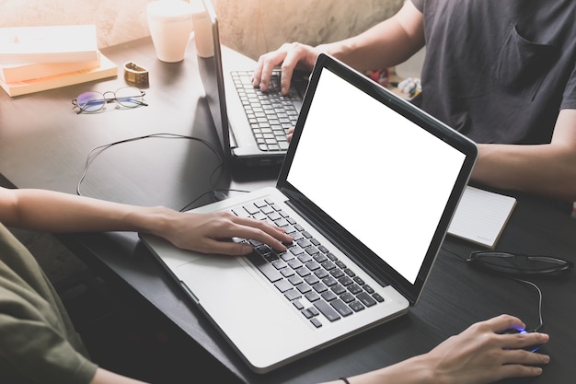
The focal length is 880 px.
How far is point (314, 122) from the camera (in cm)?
125.0
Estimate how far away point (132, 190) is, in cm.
130.3
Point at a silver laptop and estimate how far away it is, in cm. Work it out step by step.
Position in the image: (334, 221)
Edges: (232, 345), (425, 113)
Apparent size = √((425 − 232)² + (345 − 113)²) = 302 px
True size ≈ 39.2 cm
Distance from the camera = focal length × true size / apparent size = 880 × 39.2 / 302 = 114.2 cm
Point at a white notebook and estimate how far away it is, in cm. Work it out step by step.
Position in the image: (481, 216)
Edges: (450, 234), (512, 197)
Apparent size = √((512 − 450)² + (234 − 197)²) = 72 px
True size ≈ 10.7 cm
Distance from the camera = focal length × true size / apparent size = 880 × 10.7 / 72 = 130.8 cm
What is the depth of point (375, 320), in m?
1.09
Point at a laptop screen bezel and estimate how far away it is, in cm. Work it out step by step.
Position in the image: (336, 227)
Edges: (339, 62), (415, 301)
Apparent size = √((415 − 339)² + (301 − 62)²) = 251 px
True size ≈ 32.7 cm
Distance from the camera = focal length × true size / apparent size = 880 × 32.7 / 251 = 114.6 cm
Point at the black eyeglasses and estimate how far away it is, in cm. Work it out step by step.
Position in the image: (518, 262)
Edges: (467, 259), (572, 267)
Apparent size = √((572 − 467)² + (267 − 259)²) = 105 px
True size ≈ 14.6 cm
Distance from the camera = focal length × true size / apparent size = 880 × 14.6 / 105 = 122.4 cm
